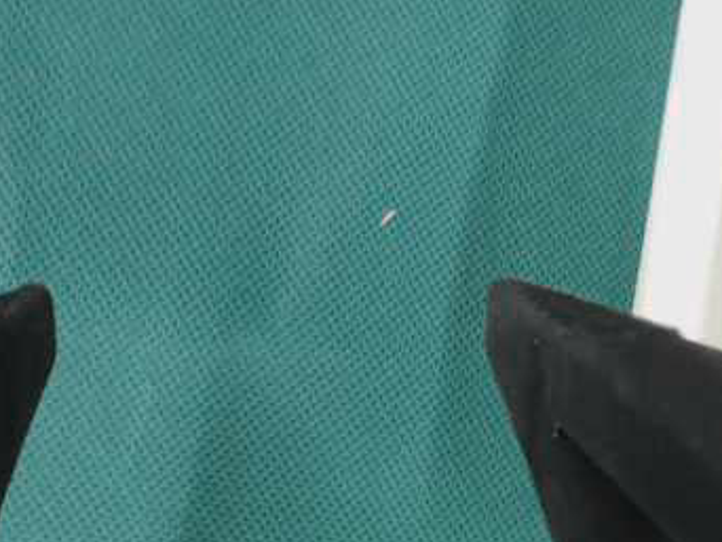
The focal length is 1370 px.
How far away from the viewer does the spot at <480, 349> sit (cm)?
23.5
is the spot at <91, 370> further away than 40 centimetres from cam
No.
What distance is the spot at <286, 359> from the camera at (cm)?
22.4
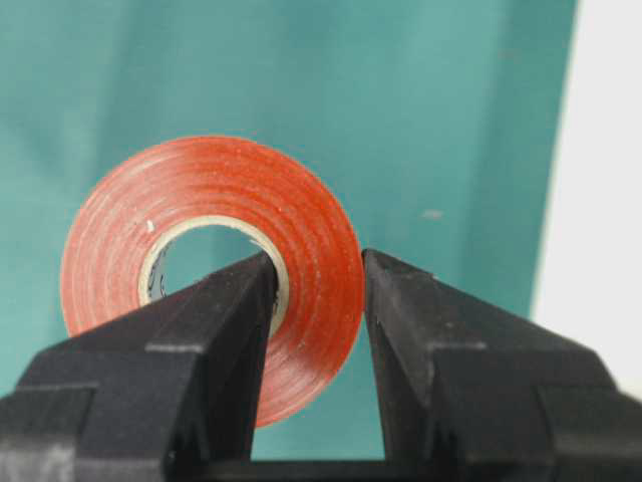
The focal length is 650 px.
How far away from the viewer does the spot at <437, 23> sit (cm)?
25.4
is the spot at <70, 105> further away than 10 centimetres from cam
Yes.
What distance is the spot at <29, 195> from the camera at (cm)?
21.9
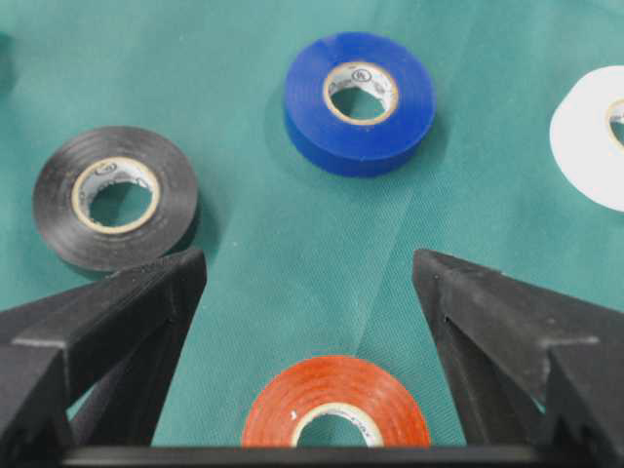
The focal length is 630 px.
How far away from the viewer does the spot at <25, 211> sit (cm)?
28.9
is the spot at <142, 241> further away than 50 centimetres from cam
No.
What distance is the spot at <167, 345> from the camera at (cm)?
13.2
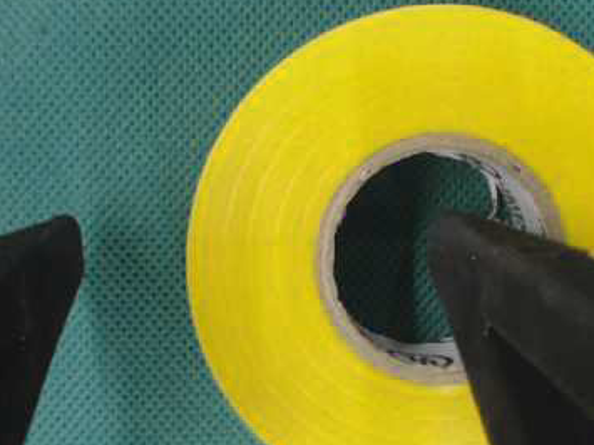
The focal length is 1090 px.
How far away from the viewer does the spot at <524, 164> sit (cm)?
16.0
is the spot at <64, 204> further away than 40 centimetres from cam
No.
What distance is the spot at <389, 427> from the camera at (cm)?
16.0
